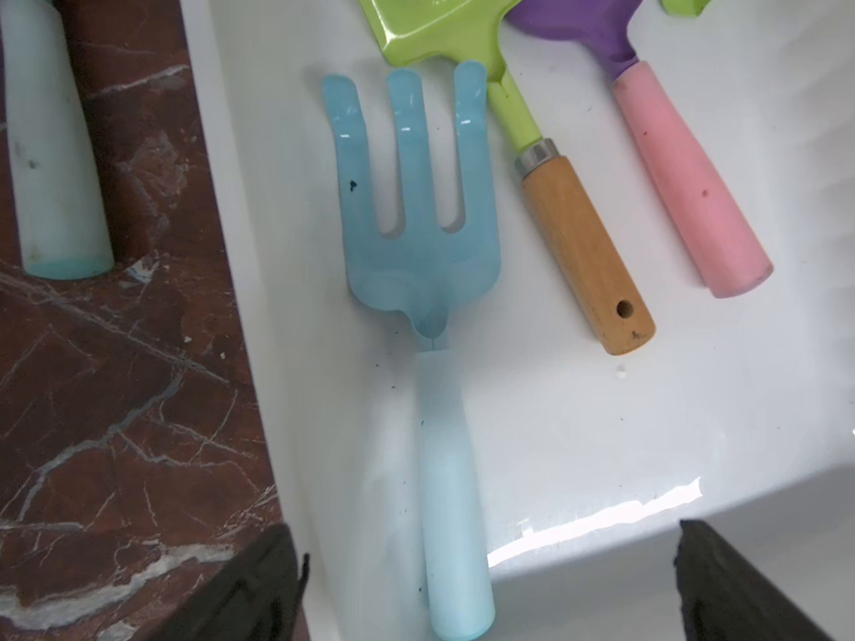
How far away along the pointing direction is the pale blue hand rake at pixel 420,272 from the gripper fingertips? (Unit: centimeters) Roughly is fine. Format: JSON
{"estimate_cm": 11}
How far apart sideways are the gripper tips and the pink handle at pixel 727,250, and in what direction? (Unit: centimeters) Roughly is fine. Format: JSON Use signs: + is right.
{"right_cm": 10}
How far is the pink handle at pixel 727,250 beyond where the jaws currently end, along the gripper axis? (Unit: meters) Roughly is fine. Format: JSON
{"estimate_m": 0.11}
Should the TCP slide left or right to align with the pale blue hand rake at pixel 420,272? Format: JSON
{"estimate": "left"}
